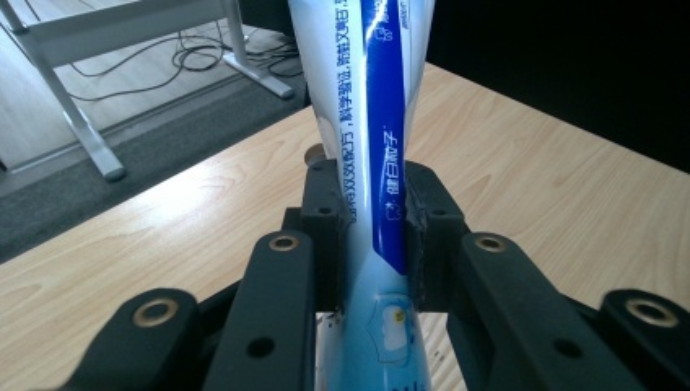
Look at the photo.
### Seen from the camera, which is farther off, the spot at pixel (511,90) or the spot at pixel (31,225)?
1: the spot at pixel (31,225) 2: the spot at pixel (511,90)
1

